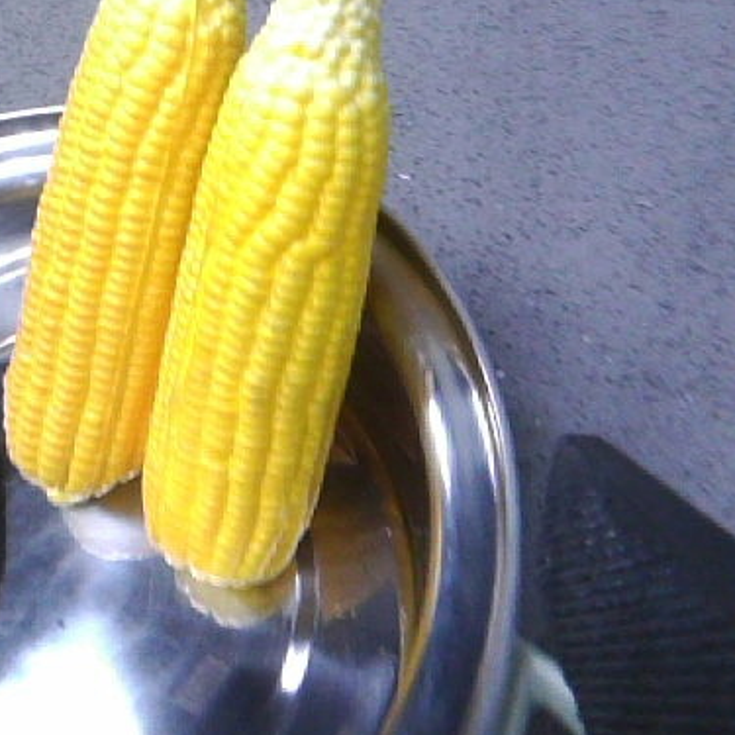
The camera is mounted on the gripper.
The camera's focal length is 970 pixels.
- Work out how the tool tip must move in its own frame to touch the corn @ (167,38). Round it.
- Left by 3 centimetres / up by 4 centimetres / forward by 14 centimetres.
